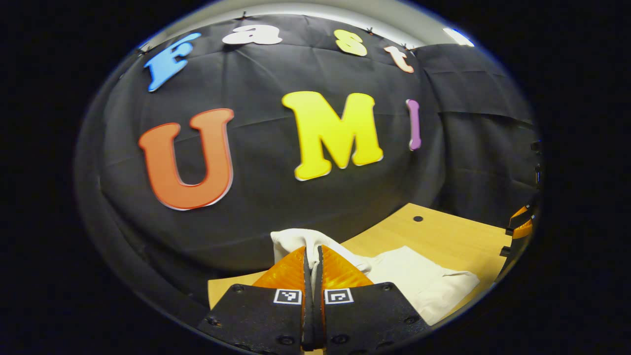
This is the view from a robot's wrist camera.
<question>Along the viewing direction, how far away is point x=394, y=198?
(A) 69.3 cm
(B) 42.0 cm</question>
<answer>(A) 69.3 cm</answer>
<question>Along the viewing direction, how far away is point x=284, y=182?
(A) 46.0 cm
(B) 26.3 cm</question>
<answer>(A) 46.0 cm</answer>
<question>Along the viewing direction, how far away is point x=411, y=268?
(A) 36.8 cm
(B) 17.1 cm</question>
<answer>(A) 36.8 cm</answer>
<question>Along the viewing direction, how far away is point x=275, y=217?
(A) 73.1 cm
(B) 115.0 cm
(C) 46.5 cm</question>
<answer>(C) 46.5 cm</answer>
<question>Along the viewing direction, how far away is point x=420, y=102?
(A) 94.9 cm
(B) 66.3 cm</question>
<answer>(B) 66.3 cm</answer>
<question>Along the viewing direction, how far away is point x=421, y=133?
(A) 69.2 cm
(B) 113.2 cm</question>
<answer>(A) 69.2 cm</answer>
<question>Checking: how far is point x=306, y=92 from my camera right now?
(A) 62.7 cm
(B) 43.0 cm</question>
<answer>(B) 43.0 cm</answer>
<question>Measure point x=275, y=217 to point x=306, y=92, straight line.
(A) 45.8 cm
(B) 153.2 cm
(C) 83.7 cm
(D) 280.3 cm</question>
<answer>(A) 45.8 cm</answer>
